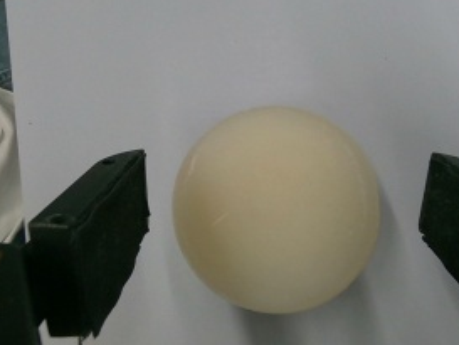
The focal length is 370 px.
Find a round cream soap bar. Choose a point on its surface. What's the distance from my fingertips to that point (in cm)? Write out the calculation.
Where the fingertips would meet: at (276, 171), depth ≈ 11.2 cm
Round cream soap bar: at (276, 207), depth ≈ 10.8 cm
Forward = object depth − fingertip depth = 10.8 − 11.2 = -0.4 cm
Right of the fingertips ≈ 0.0 cm
Down from the fingertips ≈ 1.1 cm
Total distance = √(forward² + right² + down²) = √((-0.4)² + 0.0² + 1.1²) = 1.2 cm
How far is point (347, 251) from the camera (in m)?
0.11
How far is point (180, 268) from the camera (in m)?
0.14
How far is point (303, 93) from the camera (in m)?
0.16
